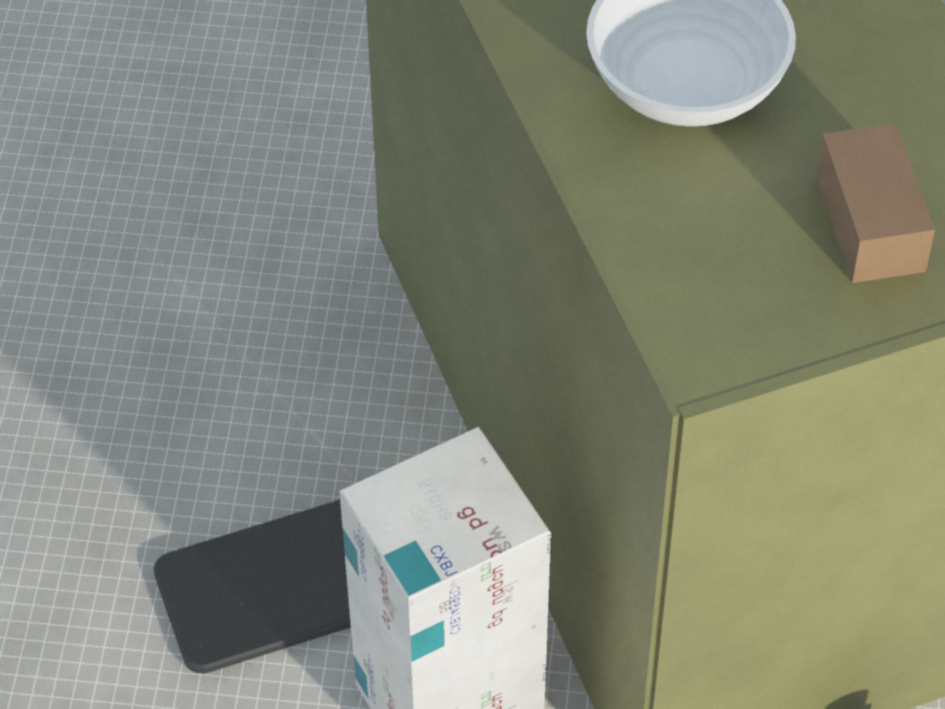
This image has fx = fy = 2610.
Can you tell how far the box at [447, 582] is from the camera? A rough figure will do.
1.2 m.

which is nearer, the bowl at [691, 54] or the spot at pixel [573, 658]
The bowl at [691, 54].

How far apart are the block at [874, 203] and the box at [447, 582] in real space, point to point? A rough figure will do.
0.3 m.

